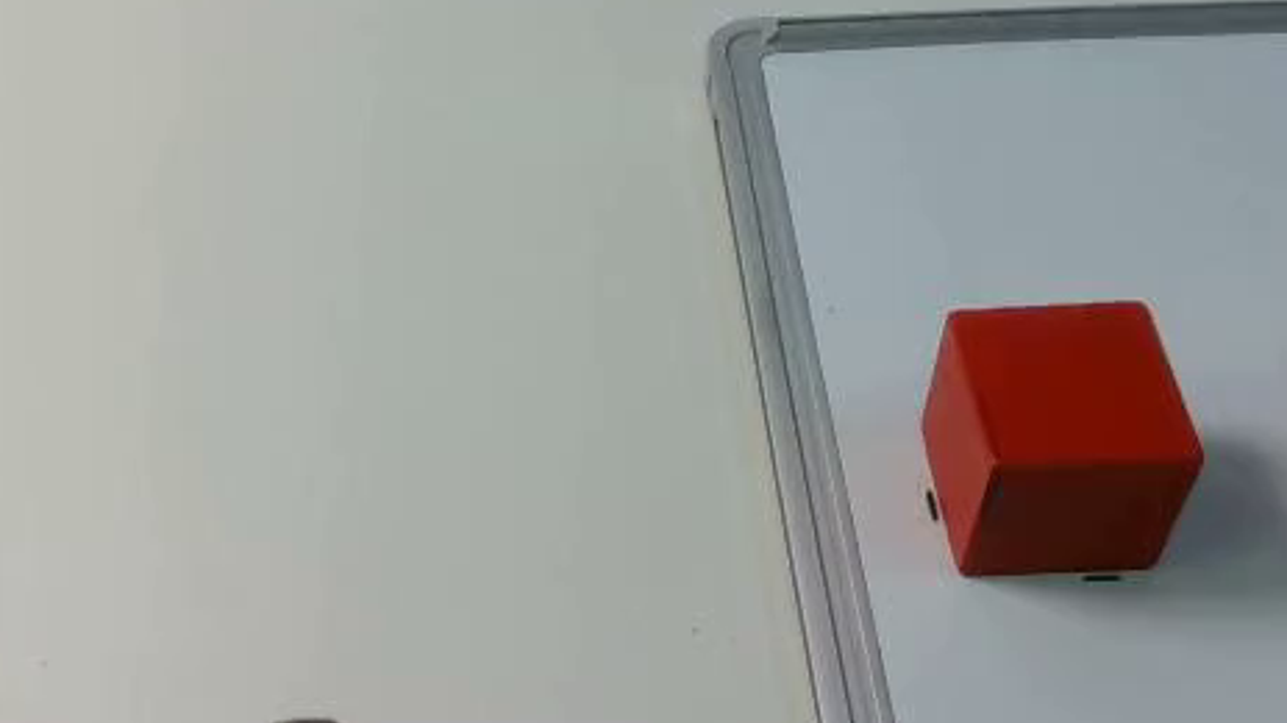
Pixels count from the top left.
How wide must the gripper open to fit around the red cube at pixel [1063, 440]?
7.3 cm wide.
